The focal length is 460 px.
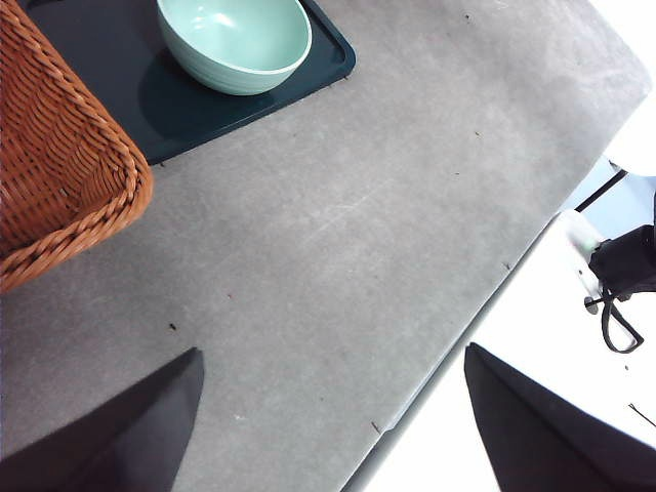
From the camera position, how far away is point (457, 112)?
0.53 m

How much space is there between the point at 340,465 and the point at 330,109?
12.14 inches

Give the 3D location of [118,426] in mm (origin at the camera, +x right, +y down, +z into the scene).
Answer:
(-39, 32, 83)

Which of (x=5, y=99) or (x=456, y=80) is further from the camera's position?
(x=456, y=80)

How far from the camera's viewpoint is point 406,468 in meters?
0.34

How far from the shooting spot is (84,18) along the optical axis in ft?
1.19

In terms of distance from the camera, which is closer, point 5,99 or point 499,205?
point 5,99

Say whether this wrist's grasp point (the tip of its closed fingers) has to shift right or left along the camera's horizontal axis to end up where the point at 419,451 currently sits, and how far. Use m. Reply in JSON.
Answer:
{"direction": "right", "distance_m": 0.061}

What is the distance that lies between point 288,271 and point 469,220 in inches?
8.19

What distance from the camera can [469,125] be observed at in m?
0.53

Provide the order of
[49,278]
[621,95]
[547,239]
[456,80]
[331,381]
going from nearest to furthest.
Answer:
[49,278] → [331,381] → [547,239] → [456,80] → [621,95]

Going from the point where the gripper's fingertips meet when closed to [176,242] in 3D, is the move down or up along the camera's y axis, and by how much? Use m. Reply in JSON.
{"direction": "up", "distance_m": 0.033}

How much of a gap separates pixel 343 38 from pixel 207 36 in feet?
0.47

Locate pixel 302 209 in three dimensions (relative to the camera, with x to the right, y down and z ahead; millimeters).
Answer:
(-27, -31, 385)

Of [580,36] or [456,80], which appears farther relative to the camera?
[580,36]

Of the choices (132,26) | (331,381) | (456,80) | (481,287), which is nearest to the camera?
(331,381)

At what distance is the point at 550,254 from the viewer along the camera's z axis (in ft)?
1.64

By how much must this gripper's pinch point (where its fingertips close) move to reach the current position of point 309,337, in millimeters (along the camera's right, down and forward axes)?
(-21, 38, 219)

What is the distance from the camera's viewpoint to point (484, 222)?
475 mm

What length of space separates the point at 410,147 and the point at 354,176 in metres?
0.09

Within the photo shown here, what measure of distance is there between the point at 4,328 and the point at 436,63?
493mm

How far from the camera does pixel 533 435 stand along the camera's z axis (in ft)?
0.28

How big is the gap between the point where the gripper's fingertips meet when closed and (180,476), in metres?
0.20

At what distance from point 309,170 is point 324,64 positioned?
0.13 metres

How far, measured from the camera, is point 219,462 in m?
0.29

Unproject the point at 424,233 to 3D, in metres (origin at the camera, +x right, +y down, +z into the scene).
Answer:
(0.083, -0.013, 0.434)

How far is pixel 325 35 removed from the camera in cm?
47.8
